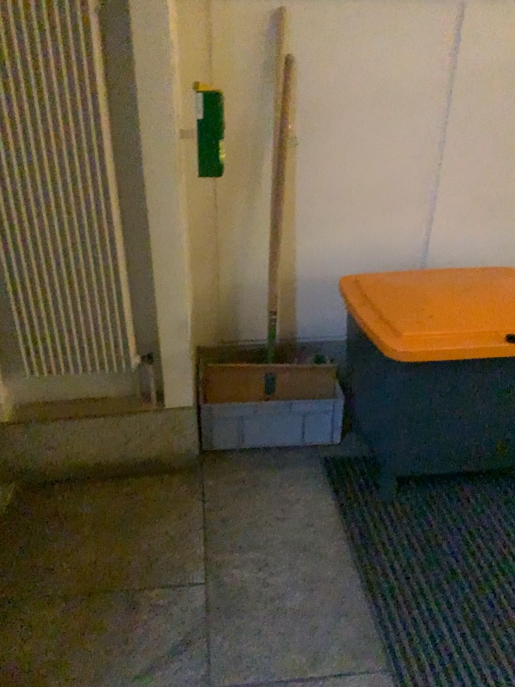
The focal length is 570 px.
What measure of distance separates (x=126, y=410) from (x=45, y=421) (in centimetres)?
29

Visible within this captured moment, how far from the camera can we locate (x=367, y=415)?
2.02 meters

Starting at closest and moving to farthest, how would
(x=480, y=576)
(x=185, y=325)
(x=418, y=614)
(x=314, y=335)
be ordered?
(x=418, y=614) < (x=480, y=576) < (x=185, y=325) < (x=314, y=335)

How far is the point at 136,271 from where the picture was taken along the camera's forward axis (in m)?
1.93

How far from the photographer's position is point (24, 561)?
6.05 feet

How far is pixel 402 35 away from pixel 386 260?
862 mm

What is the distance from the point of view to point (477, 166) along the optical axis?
2.32 m

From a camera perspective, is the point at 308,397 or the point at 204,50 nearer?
the point at 204,50

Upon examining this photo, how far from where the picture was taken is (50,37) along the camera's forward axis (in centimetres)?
160

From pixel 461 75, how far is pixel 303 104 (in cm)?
61

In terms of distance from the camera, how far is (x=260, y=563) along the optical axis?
1.84 meters

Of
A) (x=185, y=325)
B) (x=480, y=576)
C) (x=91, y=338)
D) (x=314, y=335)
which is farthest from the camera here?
(x=314, y=335)

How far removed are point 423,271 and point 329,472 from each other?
0.89 meters

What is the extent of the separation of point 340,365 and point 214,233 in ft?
2.46

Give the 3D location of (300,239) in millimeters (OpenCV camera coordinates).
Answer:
(184, -407, 2385)

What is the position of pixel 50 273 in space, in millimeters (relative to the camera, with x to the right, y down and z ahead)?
(-679, -206, 1881)

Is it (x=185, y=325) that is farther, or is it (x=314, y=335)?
(x=314, y=335)

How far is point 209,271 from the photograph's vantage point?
2.44 m

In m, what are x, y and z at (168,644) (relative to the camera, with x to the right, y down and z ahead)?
(-0.24, 0.86, 1.58)

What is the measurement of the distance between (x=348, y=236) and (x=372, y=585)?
1353mm

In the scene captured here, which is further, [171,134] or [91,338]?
[91,338]

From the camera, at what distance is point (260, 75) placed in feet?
6.76

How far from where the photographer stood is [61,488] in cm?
214
